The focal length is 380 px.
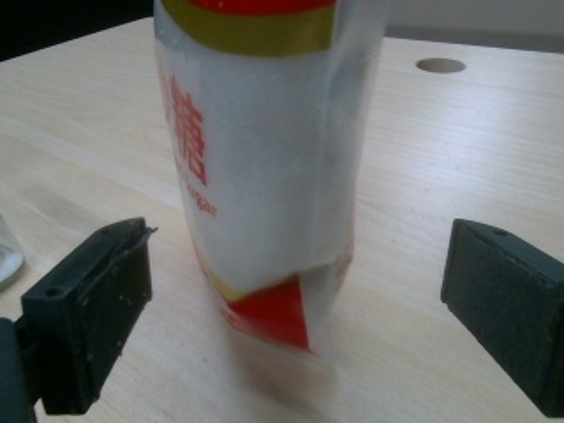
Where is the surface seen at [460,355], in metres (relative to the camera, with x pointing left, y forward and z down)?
(-0.073, 0.161, 0.059)

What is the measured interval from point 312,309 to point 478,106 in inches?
11.61

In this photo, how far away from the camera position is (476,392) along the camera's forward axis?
149 mm

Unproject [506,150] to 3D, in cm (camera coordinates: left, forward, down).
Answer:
(-16.0, 28.1, -4.3)

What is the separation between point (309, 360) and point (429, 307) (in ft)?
0.202

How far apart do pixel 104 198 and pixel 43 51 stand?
43.1 cm

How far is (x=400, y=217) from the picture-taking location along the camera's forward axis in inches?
9.02

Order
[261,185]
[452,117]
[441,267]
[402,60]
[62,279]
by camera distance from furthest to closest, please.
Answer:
[402,60]
[452,117]
[441,267]
[261,185]
[62,279]

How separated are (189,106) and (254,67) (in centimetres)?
2.2

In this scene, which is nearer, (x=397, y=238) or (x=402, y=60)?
(x=397, y=238)

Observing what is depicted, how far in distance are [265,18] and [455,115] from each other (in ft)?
0.991

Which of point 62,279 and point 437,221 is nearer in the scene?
point 62,279

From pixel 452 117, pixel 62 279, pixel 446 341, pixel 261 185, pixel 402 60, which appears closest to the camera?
pixel 62 279

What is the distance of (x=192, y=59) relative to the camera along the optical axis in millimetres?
79

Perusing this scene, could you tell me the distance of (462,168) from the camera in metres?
0.267

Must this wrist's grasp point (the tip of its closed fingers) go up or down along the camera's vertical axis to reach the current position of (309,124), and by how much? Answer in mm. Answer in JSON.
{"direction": "up", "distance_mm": 24}

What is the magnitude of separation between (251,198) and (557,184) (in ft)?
0.784

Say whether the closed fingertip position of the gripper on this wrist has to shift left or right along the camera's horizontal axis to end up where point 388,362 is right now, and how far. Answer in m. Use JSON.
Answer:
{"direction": "right", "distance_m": 0.041}

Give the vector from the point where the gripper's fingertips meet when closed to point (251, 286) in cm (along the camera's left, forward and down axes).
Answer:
(1.2, 0.2, 1.6)

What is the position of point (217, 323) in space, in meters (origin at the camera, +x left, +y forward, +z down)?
(0.030, 0.175, 0.052)

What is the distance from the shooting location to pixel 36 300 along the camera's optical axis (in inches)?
2.40

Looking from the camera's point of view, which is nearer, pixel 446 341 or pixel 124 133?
pixel 446 341

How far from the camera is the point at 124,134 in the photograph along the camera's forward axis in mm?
326

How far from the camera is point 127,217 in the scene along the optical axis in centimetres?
23.7

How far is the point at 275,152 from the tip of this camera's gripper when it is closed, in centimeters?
3.5

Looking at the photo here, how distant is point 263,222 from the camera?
0.096 m

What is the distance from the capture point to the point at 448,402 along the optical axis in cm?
14.6
